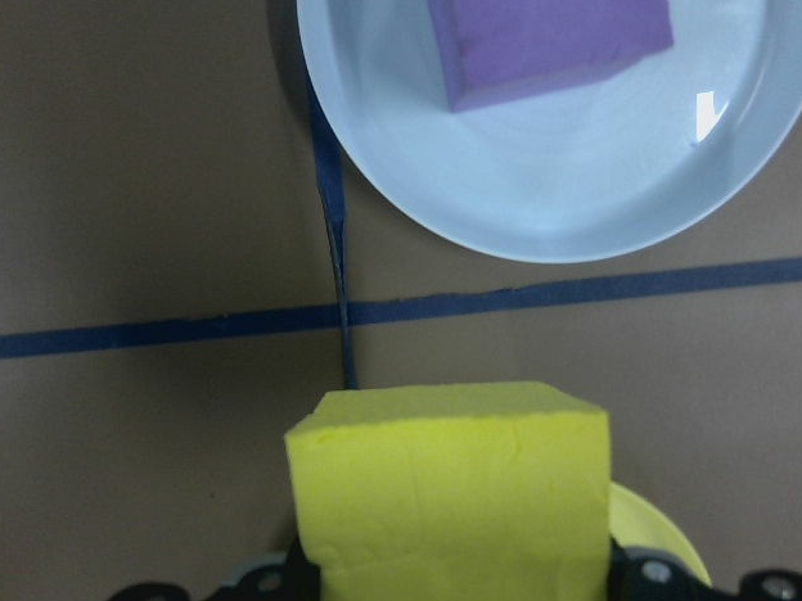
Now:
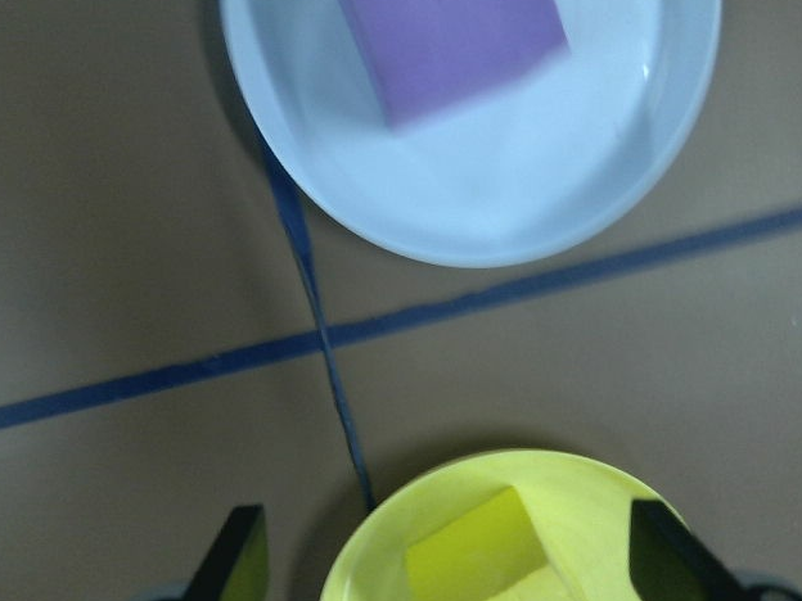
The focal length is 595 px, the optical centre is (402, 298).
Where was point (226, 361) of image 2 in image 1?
[237, 323]
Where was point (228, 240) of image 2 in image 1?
[257, 195]
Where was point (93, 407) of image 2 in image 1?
[91, 351]
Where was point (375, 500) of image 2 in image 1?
hidden
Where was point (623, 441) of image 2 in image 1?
[644, 470]
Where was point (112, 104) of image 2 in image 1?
[155, 32]
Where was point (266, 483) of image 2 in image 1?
[260, 457]
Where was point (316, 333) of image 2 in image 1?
[336, 307]
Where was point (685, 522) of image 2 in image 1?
[695, 564]
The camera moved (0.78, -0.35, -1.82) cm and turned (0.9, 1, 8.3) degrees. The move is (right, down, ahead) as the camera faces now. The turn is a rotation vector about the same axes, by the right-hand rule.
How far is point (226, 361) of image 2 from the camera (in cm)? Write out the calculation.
In image 1: (237, 323)
Lens distortion: small
With the camera's turn undone = (237, 323) rotated by (-0.9, -1, -8.3) degrees = (232, 357)
Disparity in x = 232 - 226 = 6 px, too small to triangulate
Depth by eye ~ 26.9 cm
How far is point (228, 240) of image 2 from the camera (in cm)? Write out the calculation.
In image 1: (257, 195)
Lens distortion: small
With the camera's turn undone = (257, 195) rotated by (-0.9, -1, -8.3) degrees = (234, 227)
Disparity in y = 227 - 240 = -13 px
Pixels from centre = 227 - 298 = -71 px
Depth = (focal length * move down - pixels from centre * move ahead) / disparity = (595 * (-0.35) - (-71) * (-1.82)) / (-13) = (-208.25 - 129.22) / (-13) = -337.47 / (-13) = 26.0 cm
